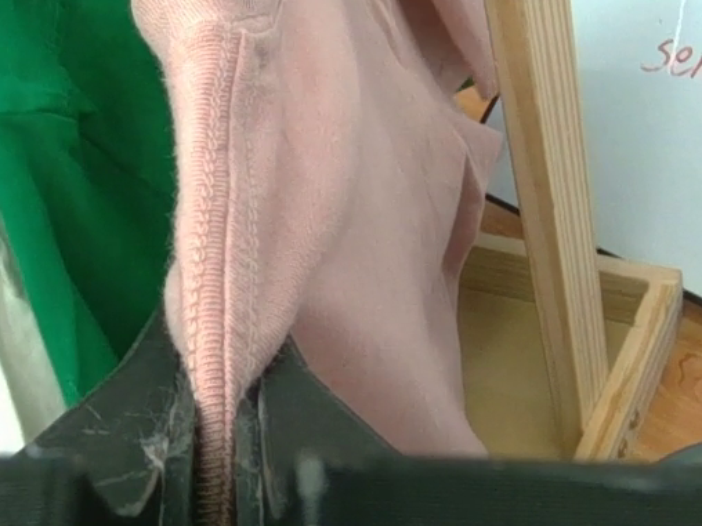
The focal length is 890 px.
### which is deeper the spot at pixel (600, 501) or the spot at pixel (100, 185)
the spot at pixel (100, 185)

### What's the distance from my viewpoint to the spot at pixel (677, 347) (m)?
0.636 m

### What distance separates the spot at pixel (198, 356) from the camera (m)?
0.104 m

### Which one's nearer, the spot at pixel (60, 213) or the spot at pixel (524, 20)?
the spot at pixel (60, 213)

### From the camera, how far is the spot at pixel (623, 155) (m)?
0.682 m

